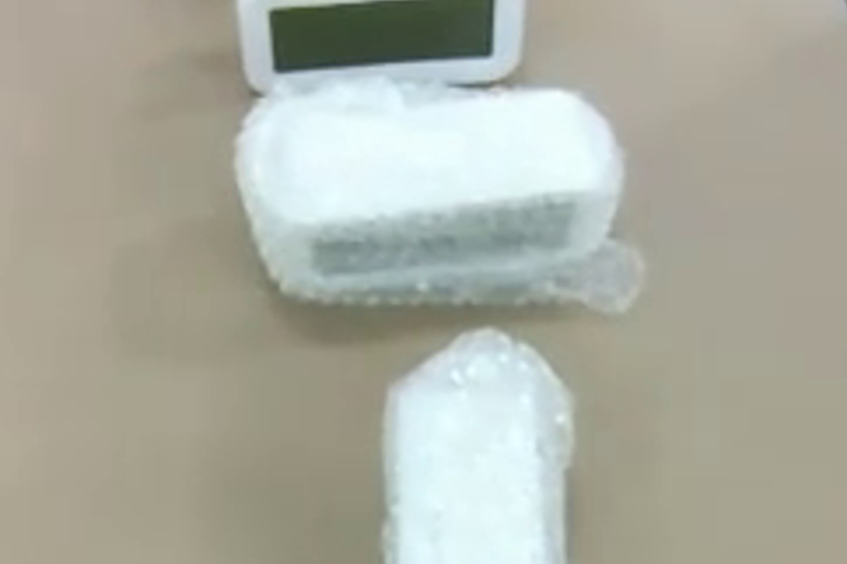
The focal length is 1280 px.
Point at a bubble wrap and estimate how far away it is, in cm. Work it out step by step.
Pixel: (386, 190)
Endpoints: (239, 186), (616, 198)
Span in the image = √((616 − 239)² + (198 − 186)²) = 377 px
Real span ≈ 15.0 cm
Depth = focal length × real span / span in the image = 1280 × 15.0 / 377 = 50.9 cm
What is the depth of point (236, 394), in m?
0.53
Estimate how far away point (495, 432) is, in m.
0.43
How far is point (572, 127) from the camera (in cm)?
49.9
